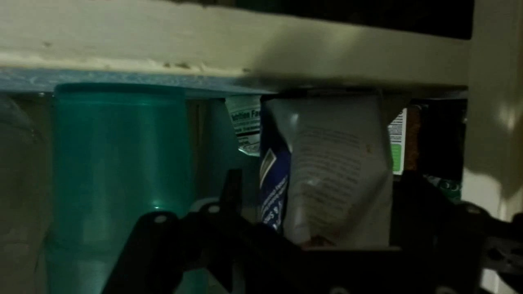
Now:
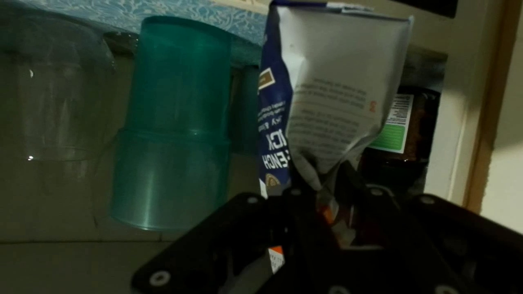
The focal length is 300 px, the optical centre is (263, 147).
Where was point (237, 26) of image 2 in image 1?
[188, 83]
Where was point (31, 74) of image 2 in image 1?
out of view
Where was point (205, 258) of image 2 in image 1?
on the gripper
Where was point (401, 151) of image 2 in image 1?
[400, 172]
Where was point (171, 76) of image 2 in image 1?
[108, 157]
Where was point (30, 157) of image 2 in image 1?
out of view
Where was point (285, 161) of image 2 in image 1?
moved
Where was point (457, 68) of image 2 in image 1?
[485, 105]
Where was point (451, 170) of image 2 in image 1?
hidden
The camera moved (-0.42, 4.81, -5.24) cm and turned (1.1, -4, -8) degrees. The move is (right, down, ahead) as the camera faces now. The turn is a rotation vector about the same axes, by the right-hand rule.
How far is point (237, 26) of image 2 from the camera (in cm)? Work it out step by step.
In image 1: (188, 83)
Lens distortion: small
With the camera's turn undone = (188, 83) rotated by (-1.1, 4, 8) degrees = (219, 82)
Shift in y = 82 − 26 = 56 px
Pixels from centre = 82 − 147 = -65 px
Depth = (focal length × move down − pixels from centre × move ahead) ÷ shift = (300 × 4.81 − (-65) × (-5.24)) ÷ 56 = (1443 − 340.6) ÷ 56 = 1102.4 ÷ 56 = 19.7 cm
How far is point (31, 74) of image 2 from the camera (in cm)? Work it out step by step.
In image 1: out of view, so can't triangulate
Depth by eye ≈ 23.1 cm
